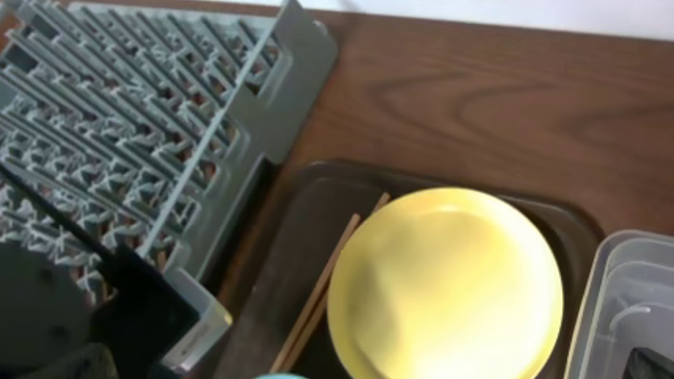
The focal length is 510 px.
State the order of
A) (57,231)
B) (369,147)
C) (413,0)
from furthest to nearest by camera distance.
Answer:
(57,231) → (413,0) → (369,147)

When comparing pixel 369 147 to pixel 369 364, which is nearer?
pixel 369 364

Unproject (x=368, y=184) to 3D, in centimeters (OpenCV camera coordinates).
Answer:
(3.1, -0.4, 48.7)

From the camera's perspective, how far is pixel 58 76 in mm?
746

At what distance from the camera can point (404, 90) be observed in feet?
1.733

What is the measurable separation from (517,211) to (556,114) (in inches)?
4.51

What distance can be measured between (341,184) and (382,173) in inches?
1.66

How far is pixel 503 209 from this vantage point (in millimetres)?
407

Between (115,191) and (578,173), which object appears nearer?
(578,173)

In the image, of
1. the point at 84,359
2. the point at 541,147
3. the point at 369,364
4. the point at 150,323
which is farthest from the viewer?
the point at 541,147

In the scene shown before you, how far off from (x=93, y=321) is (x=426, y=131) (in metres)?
0.336

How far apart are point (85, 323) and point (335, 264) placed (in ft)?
0.886

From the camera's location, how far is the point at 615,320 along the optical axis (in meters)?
0.351

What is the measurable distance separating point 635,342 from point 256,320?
0.307 metres

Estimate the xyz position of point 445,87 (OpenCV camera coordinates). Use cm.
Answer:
(11.0, -10.2, 51.1)

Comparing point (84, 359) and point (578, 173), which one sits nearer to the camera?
point (84, 359)

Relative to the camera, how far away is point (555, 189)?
41.9 cm

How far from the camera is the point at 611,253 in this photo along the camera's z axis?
354 millimetres

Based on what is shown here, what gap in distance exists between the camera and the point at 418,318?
1.341ft

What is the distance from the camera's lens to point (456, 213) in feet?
1.412

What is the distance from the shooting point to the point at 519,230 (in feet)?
1.306

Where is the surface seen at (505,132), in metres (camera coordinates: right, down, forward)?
(0.155, -0.052, 0.462)

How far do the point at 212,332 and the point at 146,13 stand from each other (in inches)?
19.41
